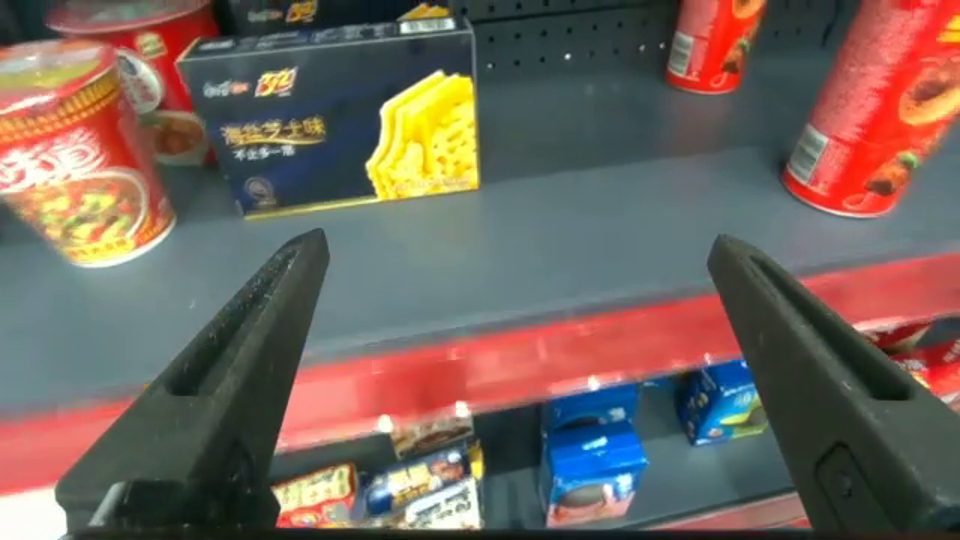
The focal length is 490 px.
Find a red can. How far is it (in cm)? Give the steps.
Pixel: (717, 23)
Edges: (675, 33), (747, 50)
Size in pixels = sqrt((747 - 675)^2 + (50 - 33)^2) = 74 px
True size ≈ 6.2 cm
Depth = focal length * true size / size in pixels = 490 * 6.2 / 74 = 41.1 cm
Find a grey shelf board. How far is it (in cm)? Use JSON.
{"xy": [632, 162], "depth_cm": 36.5}
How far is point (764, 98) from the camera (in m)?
0.437
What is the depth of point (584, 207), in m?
0.328
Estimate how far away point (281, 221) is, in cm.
32.3
